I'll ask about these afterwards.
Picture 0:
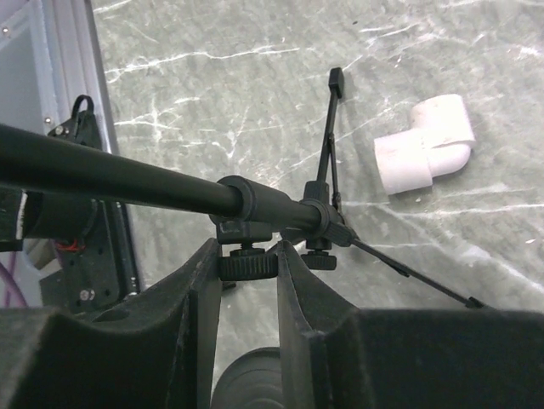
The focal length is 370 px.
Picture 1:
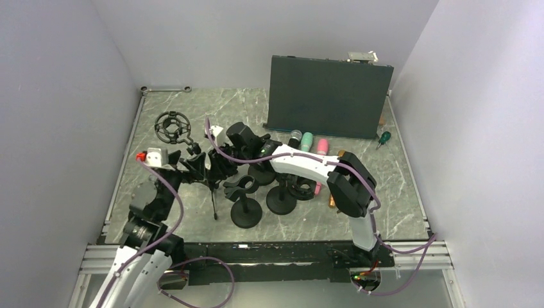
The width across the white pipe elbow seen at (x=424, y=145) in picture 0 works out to 2.2 inches.
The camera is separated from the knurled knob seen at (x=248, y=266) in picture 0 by 4.9 inches.
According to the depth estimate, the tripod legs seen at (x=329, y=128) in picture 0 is 10.5 inches from the camera.
